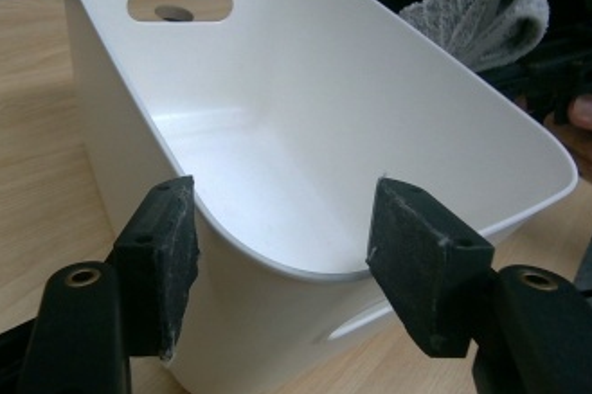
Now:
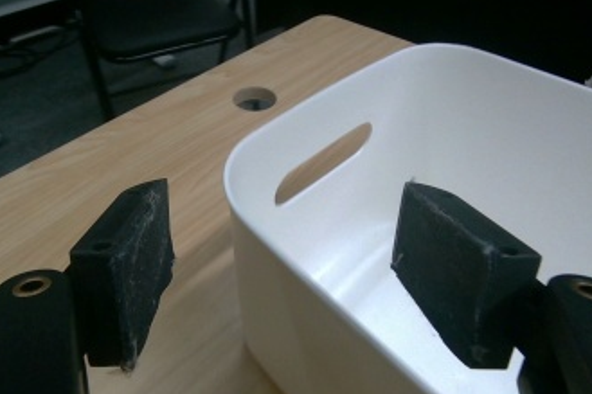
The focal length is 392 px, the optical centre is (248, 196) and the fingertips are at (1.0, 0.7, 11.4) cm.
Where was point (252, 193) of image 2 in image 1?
out of view
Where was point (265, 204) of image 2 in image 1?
[115, 10]
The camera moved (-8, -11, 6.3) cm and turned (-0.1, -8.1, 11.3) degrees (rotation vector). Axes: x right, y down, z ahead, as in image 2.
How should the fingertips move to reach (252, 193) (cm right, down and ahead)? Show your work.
Match in image 1: out of view, so can't triangulate
Depth ~ 18.9 cm
Right of the camera = (x - centre x) * depth / focal length = (252 - 248) * 18.9 / 392 = 0.2 cm
Down from the camera = (y - centre y) * depth / focal length = (193 - 196) * 18.9 / 392 = -0.1 cm
From the fingertips = (right, down, depth) - fingertips = (0.2, -0.1, 18.9) - (1.0, 0.7, 11.4) = (-0.8, -0.8, 7.5) cm
Would the fingertips close on that exact spot? no
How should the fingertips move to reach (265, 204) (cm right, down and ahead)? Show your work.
Match in image 1: (115, 10)
Lens distortion: small
Without the rotation = (115, 10) rotated by (0.1, 8.1, -11.3) degrees = (142, 40)
Parallax in y = 40 - 204 = -164 px
Pixels from centre = 40 - 196 = -156 px
Depth = (focal length * move down - pixels from centre * move ahead) / parallax = (392 * (-11) - (-156) * 6.3) / (-164) = (-4312 - (-982.8)) / (-164) = -3329.2 / (-164) = 20.3 cm
Right of the camera = (x - centre x) * depth / focal length = (265 - 248) * 20.3 / 392 = 0.9 cm
Down from the camera = (y - centre y) * depth / focal length = (204 - 196) * 20.3 / 392 = 0.4 cm
From the fingertips = (right, down, depth) - fingertips = (0.9, 0.4, 20.3) - (1.0, 0.7, 11.4) = (-0.1, -0.3, 8.9) cm
Would the fingertips close on that exact spot? no
